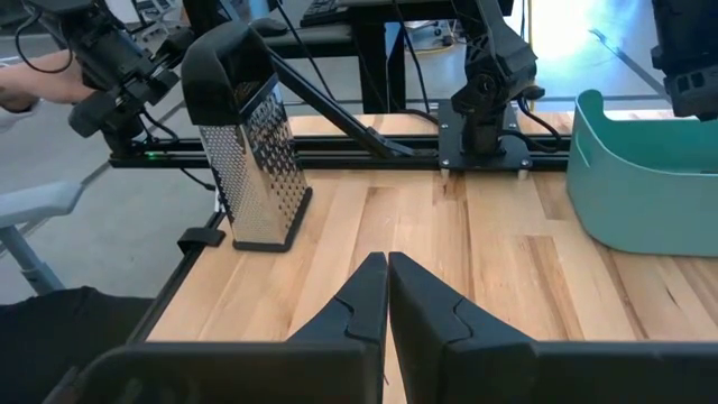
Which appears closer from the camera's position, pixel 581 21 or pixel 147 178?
pixel 147 178

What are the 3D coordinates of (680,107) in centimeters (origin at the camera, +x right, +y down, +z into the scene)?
(27.1, -8.1, 29.9)

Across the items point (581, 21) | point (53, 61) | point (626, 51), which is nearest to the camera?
point (53, 61)

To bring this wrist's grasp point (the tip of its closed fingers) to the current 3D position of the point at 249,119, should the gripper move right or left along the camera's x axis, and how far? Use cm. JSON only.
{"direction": "left", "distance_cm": 11.6}

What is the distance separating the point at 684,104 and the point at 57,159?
10.723 ft

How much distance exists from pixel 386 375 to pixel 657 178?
0.960 ft

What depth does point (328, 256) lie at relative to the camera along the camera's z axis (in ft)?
1.438

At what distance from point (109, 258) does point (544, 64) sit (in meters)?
3.218

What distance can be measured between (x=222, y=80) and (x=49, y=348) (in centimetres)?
57.3

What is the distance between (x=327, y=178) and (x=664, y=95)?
272.4 cm

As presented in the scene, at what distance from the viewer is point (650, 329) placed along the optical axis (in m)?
0.326

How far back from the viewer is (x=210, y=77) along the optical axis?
326 mm

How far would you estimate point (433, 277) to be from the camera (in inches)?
3.37

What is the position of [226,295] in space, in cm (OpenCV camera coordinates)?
(-14.5, 10.3, 40.9)

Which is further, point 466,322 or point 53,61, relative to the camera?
point 53,61

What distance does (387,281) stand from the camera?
0.276ft

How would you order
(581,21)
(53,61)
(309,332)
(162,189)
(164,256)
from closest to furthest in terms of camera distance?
(309,332) → (53,61) → (164,256) → (162,189) → (581,21)

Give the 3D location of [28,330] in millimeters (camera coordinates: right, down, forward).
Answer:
(-560, 216, 618)

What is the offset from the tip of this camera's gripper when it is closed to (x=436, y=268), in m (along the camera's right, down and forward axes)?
(0.081, 0.053, 0.296)

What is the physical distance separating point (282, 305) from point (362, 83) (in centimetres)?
76.9

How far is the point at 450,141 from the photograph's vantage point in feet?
1.806

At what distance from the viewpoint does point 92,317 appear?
63.0 centimetres

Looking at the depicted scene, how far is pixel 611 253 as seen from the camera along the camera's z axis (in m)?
0.395

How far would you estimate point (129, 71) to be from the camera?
50.0cm

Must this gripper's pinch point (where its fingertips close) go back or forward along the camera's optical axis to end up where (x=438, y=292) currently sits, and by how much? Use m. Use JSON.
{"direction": "back", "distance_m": 0.032}

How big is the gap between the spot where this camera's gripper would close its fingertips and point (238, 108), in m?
0.286

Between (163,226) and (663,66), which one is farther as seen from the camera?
(163,226)
